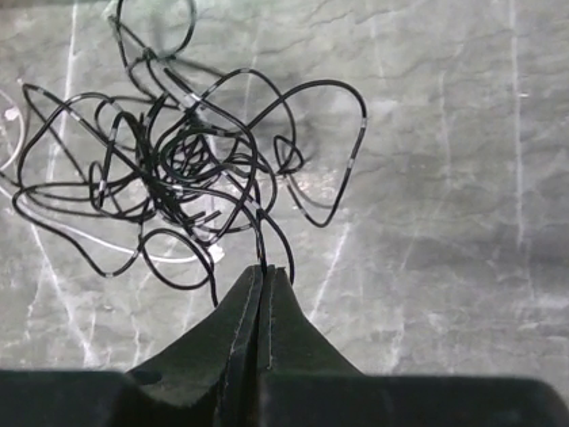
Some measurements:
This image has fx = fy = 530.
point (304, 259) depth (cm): 20.9
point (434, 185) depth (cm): 18.6
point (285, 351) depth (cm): 8.7
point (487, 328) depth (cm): 19.6
